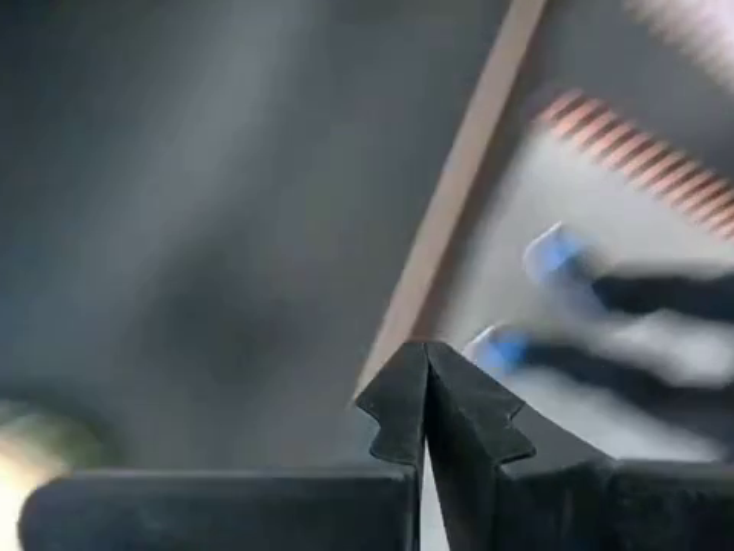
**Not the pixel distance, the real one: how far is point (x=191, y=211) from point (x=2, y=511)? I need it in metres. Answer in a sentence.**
As the crow flies, point (x=191, y=211) to point (x=2, y=511) is 0.132 m.

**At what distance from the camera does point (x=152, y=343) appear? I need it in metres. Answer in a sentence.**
Point (x=152, y=343) lies at roughly 0.204 m from the camera.

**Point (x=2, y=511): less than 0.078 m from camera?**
nope

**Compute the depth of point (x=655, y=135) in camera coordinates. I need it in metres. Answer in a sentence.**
From the viewpoint of this photo, point (x=655, y=135) is 0.298 m away.

